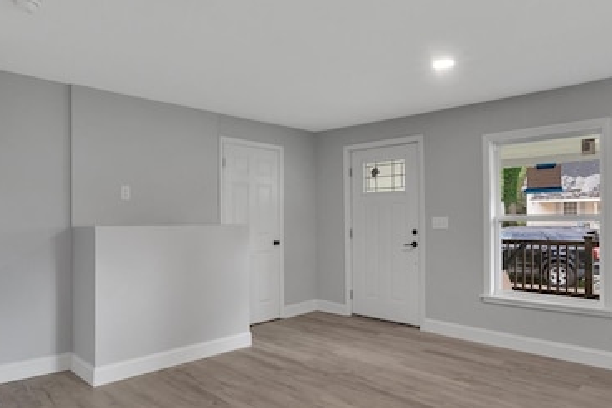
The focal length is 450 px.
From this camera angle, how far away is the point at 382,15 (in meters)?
2.65

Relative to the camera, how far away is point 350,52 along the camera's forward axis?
10.5 ft

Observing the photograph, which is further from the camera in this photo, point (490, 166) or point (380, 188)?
point (380, 188)

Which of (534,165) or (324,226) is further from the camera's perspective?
(324,226)

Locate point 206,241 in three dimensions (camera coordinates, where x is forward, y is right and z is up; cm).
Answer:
(405, -90, -35)

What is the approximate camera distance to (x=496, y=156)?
455 centimetres

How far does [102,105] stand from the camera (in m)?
3.93

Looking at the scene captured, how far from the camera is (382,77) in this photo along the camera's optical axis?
376 cm

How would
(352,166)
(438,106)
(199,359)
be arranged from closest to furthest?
(199,359) → (438,106) → (352,166)

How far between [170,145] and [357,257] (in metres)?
2.60

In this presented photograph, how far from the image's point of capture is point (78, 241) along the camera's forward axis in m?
3.59

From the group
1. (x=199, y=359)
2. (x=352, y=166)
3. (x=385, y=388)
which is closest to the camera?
(x=385, y=388)

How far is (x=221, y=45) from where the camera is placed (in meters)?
3.02

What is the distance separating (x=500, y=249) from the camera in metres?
4.50

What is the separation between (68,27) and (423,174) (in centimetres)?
356

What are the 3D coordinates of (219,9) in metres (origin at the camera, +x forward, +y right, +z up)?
(2.51, -0.47, 1.05)

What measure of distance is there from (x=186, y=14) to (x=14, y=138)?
187 centimetres

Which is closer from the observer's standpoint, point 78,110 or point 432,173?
point 78,110

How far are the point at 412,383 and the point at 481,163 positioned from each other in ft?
7.46

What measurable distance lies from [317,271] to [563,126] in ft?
10.6

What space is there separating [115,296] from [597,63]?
400 cm

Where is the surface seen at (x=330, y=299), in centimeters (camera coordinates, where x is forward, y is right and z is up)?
(582, 31, -124)

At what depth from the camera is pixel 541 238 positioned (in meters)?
5.07
